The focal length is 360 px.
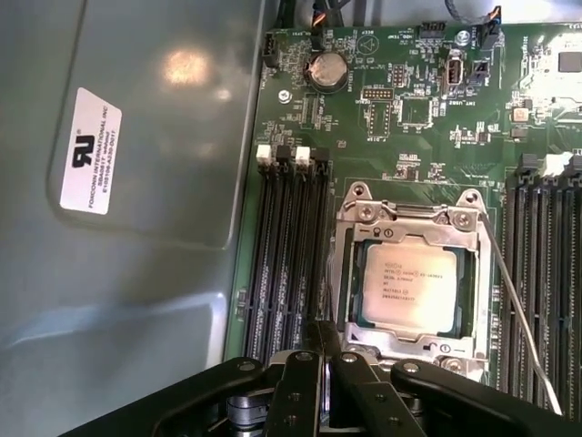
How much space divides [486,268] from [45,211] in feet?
0.58

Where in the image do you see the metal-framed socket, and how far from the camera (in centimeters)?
(360, 273), 17.7 centimeters

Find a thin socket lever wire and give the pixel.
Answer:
(516,300)

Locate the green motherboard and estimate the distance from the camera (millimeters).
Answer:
(409, 118), 190 millimeters

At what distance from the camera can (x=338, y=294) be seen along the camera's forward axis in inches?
7.11

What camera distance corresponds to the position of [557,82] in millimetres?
179

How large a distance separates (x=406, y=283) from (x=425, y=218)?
0.109 feet

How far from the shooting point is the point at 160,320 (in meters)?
0.14

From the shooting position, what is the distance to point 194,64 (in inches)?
5.54

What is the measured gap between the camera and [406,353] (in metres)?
0.17

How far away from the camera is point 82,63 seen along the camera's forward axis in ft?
0.28

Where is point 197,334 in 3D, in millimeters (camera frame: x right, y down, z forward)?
(-45, 54, 173)

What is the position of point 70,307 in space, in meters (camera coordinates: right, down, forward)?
(-0.057, 0.022, 0.091)

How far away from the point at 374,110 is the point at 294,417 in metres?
0.16

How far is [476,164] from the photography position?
0.18 m

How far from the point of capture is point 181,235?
0.14m

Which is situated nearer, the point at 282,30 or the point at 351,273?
the point at 351,273

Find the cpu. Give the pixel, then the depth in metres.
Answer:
(409, 287), 0.171 metres

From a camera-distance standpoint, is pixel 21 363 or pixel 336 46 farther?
pixel 336 46

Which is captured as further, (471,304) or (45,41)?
(471,304)

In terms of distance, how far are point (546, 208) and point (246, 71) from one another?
0.547 ft
